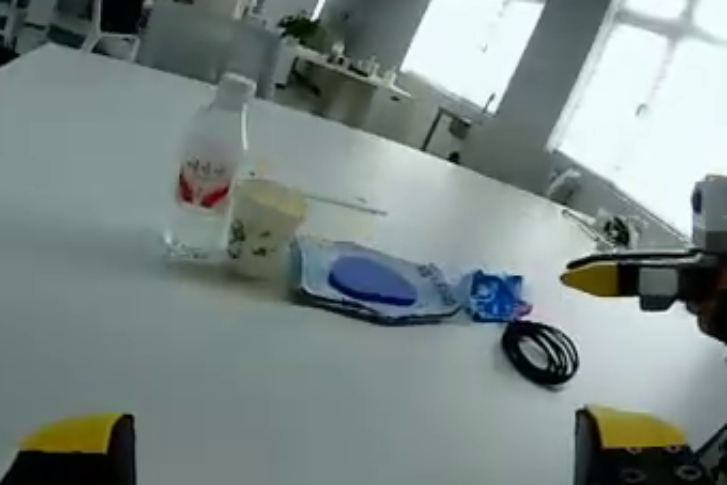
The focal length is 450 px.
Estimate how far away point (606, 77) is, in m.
2.597
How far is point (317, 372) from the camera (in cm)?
34.7
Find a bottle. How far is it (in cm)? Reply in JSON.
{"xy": [217, 144], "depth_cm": 35.9}
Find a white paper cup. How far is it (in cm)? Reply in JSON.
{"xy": [268, 208], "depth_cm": 40.3}
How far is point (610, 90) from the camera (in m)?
2.559
